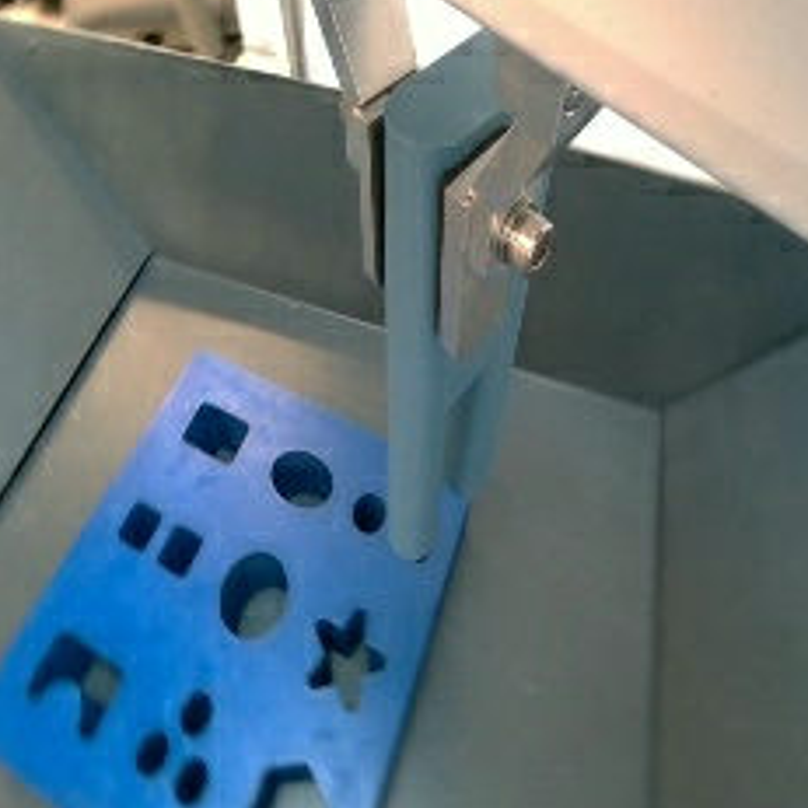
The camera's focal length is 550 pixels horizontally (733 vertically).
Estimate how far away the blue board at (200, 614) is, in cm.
33.3
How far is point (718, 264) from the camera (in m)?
0.386
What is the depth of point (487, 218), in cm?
11.7
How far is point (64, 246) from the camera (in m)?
0.481
